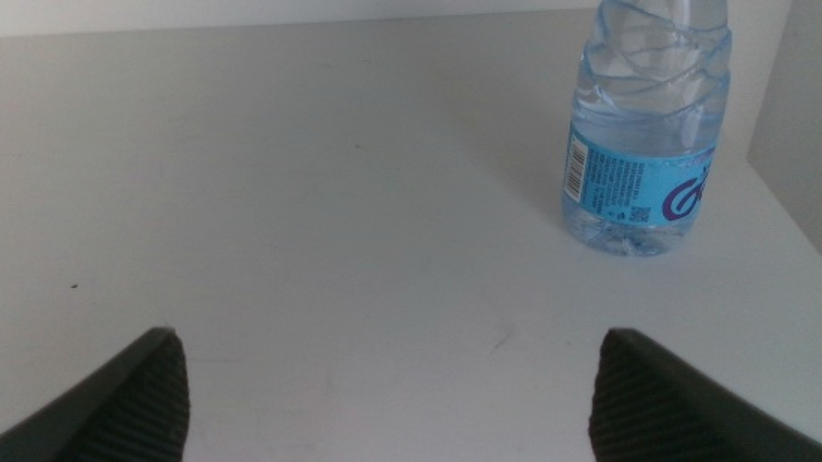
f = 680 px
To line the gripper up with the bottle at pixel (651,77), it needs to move 0.12 m right.
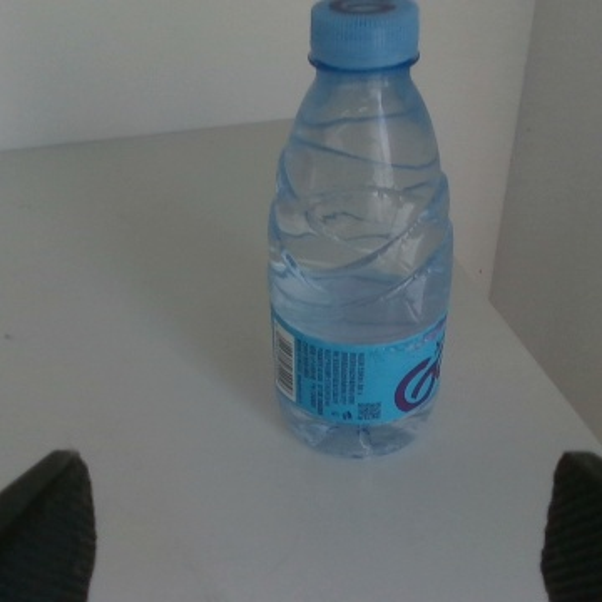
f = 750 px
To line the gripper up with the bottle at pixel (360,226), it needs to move 0.02 m right.
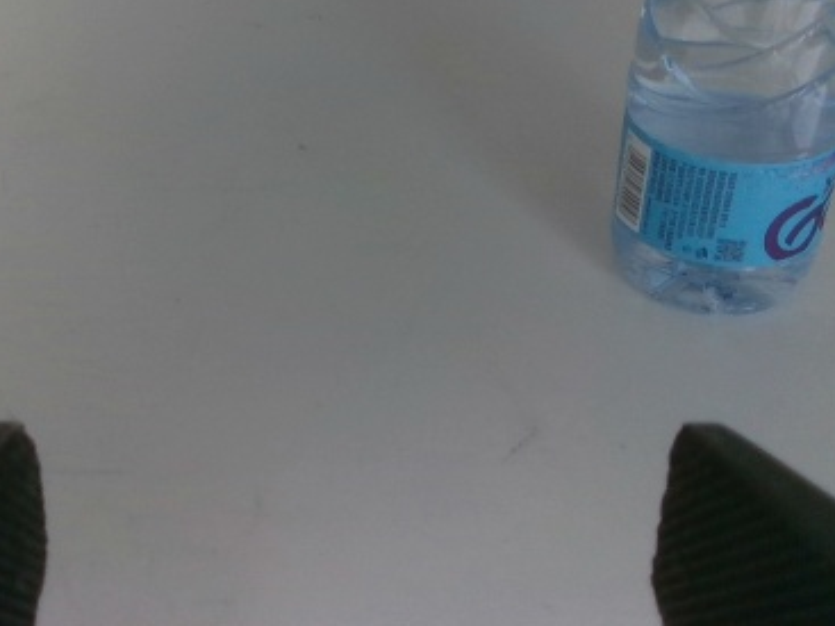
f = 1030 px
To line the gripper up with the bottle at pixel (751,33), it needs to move 0.12 m right.
